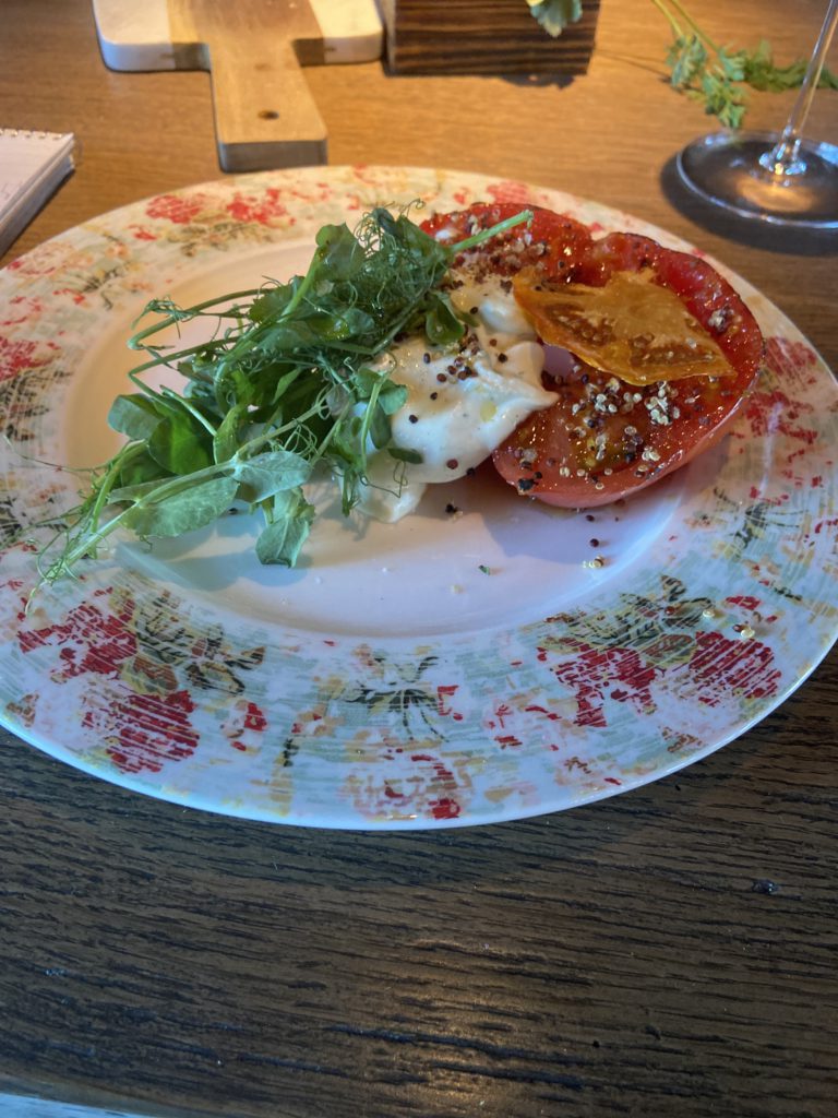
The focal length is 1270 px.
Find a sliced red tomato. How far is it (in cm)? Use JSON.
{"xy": [629, 415], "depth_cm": 38.8}
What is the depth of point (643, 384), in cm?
37.4
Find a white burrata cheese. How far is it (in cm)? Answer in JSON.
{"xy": [458, 397], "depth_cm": 38.6}
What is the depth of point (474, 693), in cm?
33.2
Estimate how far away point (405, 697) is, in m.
0.331
